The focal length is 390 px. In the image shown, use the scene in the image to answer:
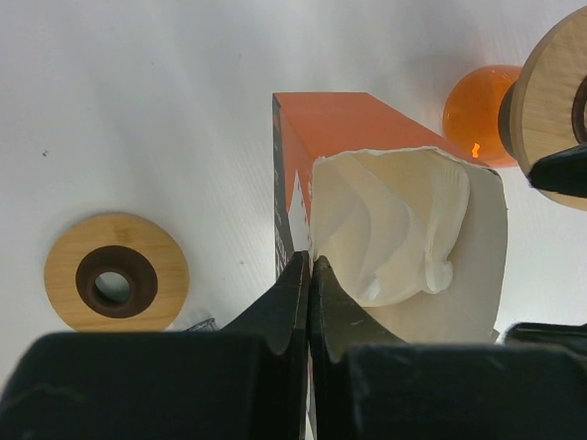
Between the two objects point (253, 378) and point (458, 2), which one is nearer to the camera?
point (253, 378)

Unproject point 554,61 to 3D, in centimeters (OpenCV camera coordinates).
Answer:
(14.0, -8.5, 20.0)

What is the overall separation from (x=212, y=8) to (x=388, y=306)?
0.271m

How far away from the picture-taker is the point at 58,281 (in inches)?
13.41

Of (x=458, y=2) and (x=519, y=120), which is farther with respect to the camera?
(x=458, y=2)

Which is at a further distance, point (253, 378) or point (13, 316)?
point (13, 316)

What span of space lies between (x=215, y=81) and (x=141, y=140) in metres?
0.079

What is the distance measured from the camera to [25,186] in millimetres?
330

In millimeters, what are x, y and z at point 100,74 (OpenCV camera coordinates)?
(-154, -116, 313)

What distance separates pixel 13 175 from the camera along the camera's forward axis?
0.327 metres

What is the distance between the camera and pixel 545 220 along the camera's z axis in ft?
1.226

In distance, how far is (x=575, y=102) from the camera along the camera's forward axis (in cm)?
20.6

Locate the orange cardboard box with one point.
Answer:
[342,126]

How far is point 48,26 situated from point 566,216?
49.0 cm

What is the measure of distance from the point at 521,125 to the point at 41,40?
13.67 inches

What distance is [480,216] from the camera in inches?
5.56

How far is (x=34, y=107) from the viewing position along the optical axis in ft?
1.034

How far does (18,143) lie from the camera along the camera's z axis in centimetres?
32.1
